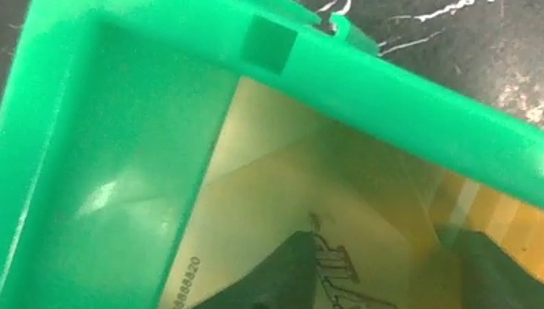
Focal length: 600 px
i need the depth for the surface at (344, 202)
0.148 m
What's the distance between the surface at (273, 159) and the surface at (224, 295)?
0.053 m
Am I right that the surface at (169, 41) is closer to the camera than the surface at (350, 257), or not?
Yes
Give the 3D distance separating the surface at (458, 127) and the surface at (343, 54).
0.019 m
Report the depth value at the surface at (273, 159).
0.153 m
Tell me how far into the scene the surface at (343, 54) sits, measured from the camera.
0.083 m
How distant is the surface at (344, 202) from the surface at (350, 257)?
0.014 m
